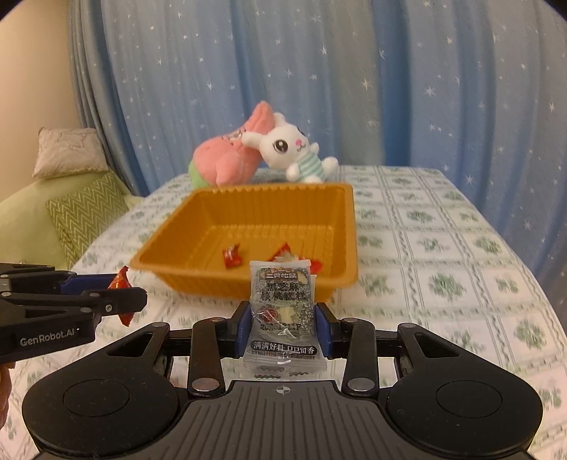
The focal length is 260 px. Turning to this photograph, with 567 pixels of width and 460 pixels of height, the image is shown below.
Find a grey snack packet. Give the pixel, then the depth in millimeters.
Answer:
[282,301], 140 millimeters

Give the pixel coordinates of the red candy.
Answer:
(121, 283)

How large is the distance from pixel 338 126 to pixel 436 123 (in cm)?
28.7

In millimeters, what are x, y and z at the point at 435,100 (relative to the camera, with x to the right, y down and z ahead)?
(416, -393, 555)

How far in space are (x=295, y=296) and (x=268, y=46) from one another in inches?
31.73

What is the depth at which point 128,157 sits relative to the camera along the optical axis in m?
1.21

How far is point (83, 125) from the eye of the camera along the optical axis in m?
1.19

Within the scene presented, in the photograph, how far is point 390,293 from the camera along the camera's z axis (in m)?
0.30

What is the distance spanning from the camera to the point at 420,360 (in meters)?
0.06

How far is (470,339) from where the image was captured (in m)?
0.22

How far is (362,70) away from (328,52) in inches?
6.10

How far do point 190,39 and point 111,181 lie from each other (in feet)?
2.65

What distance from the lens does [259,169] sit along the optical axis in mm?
680

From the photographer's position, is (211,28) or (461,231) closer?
(461,231)

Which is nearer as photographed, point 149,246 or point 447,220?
point 149,246

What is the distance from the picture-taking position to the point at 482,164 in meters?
0.60

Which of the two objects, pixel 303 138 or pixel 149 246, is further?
pixel 303 138

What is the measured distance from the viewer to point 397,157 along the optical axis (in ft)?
2.32

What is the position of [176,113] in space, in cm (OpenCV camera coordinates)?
(-43.8, -54.4, 93.4)
